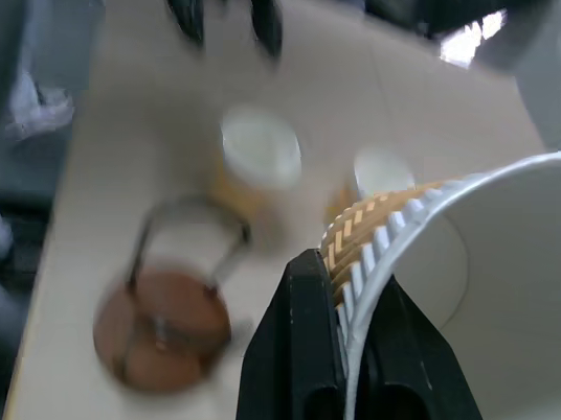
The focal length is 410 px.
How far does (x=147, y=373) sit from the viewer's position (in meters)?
0.296

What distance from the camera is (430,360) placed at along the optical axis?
6.1 centimetres

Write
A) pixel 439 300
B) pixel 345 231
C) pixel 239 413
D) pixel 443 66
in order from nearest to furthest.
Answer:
pixel 239 413 < pixel 345 231 < pixel 439 300 < pixel 443 66

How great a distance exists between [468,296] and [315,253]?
2.84 inches

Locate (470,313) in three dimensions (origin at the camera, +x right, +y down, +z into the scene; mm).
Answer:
(60, 33, 130)

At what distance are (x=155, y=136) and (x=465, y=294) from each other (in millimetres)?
358

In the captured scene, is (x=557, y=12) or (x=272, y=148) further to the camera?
(x=557, y=12)

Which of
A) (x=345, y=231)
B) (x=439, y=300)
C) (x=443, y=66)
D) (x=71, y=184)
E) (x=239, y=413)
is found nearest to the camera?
(x=239, y=413)

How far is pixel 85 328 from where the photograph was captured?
0.302m

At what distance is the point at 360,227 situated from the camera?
0.289 ft

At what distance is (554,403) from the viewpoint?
4.17 inches

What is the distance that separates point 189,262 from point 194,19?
19.6 cm

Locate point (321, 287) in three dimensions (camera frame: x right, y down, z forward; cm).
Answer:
(0.7, 1.3, 7.1)

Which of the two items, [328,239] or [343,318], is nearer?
[343,318]

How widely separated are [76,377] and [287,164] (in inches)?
9.22

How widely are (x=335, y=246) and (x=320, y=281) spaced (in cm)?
2.3

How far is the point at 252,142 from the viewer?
1.220 ft

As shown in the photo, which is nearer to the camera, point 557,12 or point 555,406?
point 555,406

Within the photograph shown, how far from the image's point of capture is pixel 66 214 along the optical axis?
0.344 m

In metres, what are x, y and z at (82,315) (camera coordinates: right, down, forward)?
(-0.147, 0.078, 0.306)

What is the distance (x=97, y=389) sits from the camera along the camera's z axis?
284 mm

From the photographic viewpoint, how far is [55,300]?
304 mm
